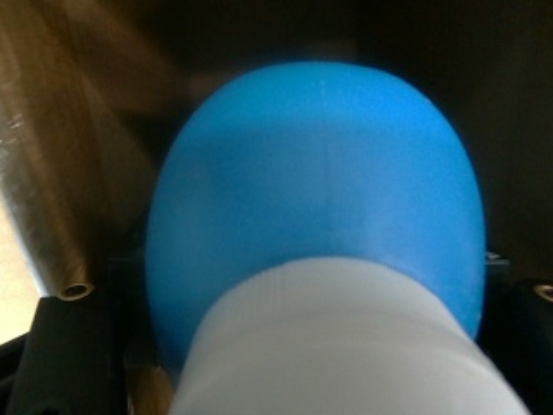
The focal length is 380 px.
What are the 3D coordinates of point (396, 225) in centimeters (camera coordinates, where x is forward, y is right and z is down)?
(7.2, 2.2, 0.3)

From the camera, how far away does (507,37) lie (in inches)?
3.58

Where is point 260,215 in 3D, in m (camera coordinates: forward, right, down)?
(0.071, -0.003, 0.001)

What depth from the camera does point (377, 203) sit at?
0.072 m

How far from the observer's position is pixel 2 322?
0.279 metres

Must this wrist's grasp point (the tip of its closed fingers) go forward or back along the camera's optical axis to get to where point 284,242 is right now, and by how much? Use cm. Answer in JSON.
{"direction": "back", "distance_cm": 4.3}

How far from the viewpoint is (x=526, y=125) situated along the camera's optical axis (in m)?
0.085

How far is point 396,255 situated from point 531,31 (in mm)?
57

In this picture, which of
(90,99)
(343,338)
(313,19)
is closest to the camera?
(343,338)

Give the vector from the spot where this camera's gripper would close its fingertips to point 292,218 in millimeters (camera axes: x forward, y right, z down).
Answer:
(-43, 1, -5)

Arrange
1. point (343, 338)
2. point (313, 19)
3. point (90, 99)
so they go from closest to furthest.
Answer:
point (343, 338) → point (90, 99) → point (313, 19)

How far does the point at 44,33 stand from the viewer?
6.0cm

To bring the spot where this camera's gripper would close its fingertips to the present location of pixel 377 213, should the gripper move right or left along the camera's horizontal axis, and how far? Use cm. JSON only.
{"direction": "right", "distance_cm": 1.7}

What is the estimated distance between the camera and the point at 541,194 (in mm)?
81

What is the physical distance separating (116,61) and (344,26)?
5.53 inches

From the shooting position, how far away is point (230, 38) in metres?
0.196

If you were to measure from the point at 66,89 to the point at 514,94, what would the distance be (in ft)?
0.313

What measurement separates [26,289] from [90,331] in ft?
0.850

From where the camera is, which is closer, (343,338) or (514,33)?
(343,338)

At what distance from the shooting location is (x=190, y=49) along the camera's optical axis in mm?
193

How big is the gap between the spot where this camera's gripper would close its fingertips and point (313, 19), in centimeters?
13.5

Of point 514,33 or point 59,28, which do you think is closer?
point 59,28

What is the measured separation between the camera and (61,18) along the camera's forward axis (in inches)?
2.60

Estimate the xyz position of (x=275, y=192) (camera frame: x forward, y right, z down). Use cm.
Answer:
(7.1, 0.0, -0.3)
